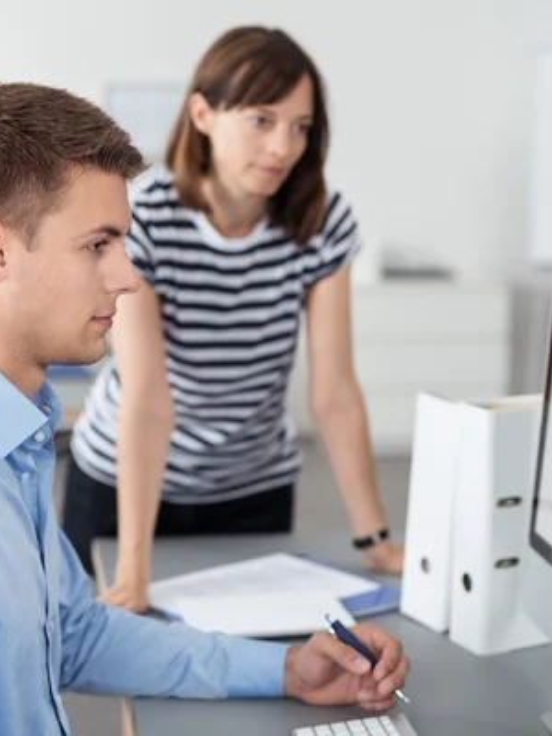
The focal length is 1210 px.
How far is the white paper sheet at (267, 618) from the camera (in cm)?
152.0
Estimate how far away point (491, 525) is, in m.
1.455
